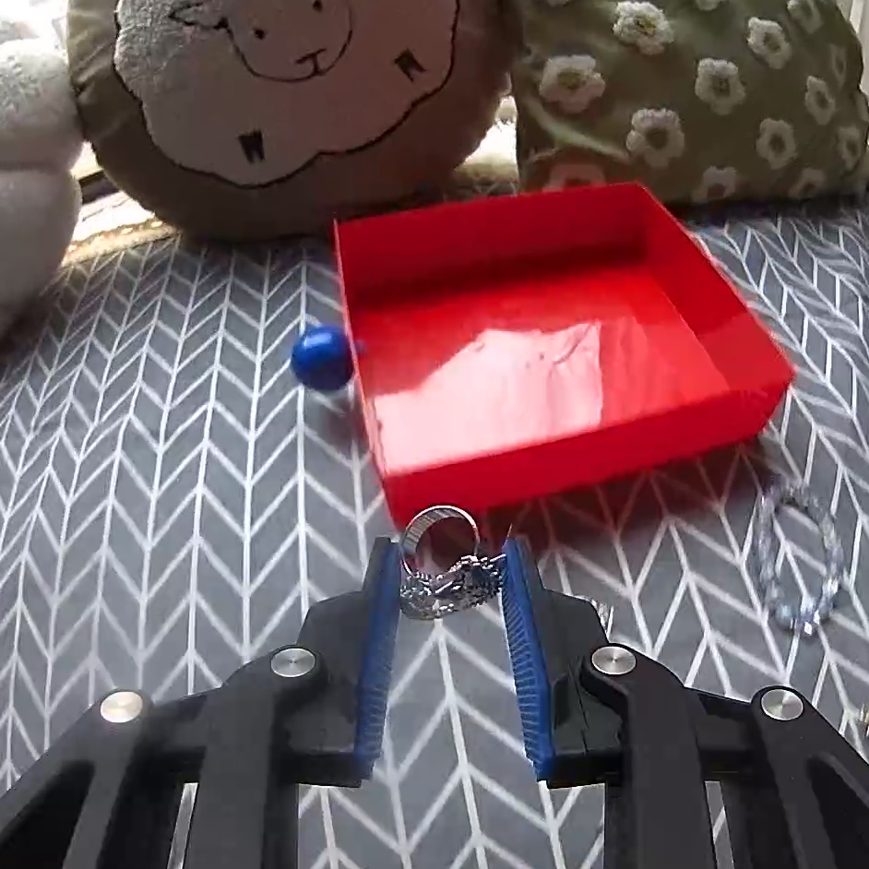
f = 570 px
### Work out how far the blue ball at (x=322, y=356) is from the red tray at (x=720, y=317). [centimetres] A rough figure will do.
approx. 22 cm

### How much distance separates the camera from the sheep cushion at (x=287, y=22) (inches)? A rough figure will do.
approx. 12 in

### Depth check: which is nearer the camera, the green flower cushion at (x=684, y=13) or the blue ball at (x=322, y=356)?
the blue ball

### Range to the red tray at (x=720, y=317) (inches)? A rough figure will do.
approx. 11 in

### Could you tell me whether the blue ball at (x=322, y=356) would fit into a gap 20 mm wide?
no

